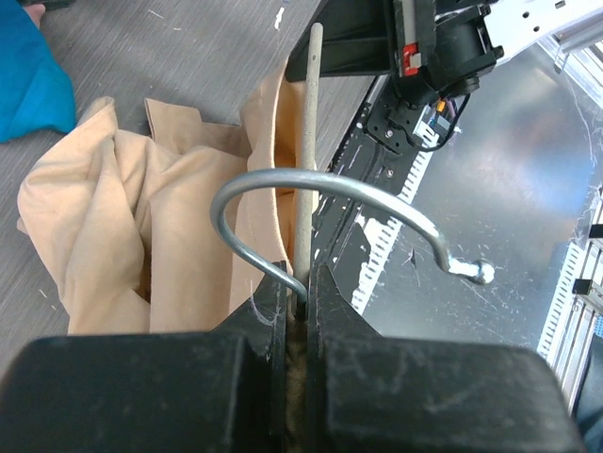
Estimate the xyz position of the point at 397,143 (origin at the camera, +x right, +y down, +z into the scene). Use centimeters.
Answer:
(13.5, -11.9, 52.2)

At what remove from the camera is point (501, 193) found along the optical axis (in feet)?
1.972

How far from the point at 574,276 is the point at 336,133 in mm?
520

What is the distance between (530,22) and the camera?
0.376 meters

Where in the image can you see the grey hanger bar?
[306, 132]

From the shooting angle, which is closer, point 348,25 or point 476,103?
point 348,25

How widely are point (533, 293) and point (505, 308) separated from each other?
0.071 m

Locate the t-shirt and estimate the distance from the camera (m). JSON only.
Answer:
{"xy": [104, 226], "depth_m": 0.282}

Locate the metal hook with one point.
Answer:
(320, 188)

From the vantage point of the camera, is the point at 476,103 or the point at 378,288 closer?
the point at 378,288

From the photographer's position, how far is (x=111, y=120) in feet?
1.146

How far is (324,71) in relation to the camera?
10.34 inches

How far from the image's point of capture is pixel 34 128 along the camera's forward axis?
337 mm

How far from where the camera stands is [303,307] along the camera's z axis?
0.401 feet

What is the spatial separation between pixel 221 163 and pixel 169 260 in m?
0.093

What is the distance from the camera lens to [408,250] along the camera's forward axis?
525mm

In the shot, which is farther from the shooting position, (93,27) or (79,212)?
(93,27)

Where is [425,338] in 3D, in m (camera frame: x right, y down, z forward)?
(0.176, 0.157, 0.524)

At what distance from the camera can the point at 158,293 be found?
0.295 metres

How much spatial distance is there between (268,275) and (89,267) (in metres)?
0.213
